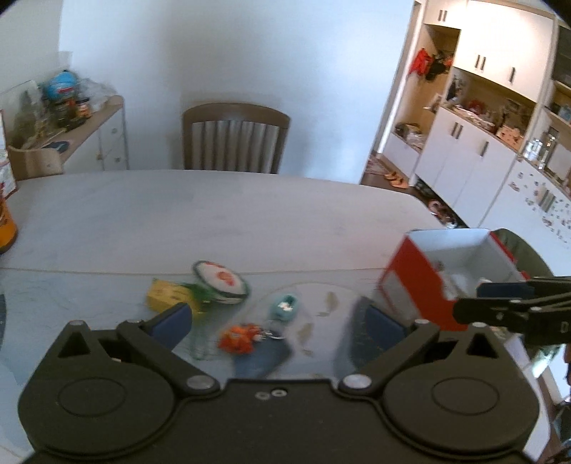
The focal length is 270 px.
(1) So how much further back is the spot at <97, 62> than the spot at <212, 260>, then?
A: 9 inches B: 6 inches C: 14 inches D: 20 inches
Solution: C
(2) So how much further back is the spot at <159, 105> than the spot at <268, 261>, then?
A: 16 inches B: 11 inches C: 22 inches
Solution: C
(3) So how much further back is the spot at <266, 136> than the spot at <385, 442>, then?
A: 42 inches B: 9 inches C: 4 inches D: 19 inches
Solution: A
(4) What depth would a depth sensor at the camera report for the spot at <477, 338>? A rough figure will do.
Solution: 3 inches
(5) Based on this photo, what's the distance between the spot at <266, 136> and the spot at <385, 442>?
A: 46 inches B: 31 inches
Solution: A
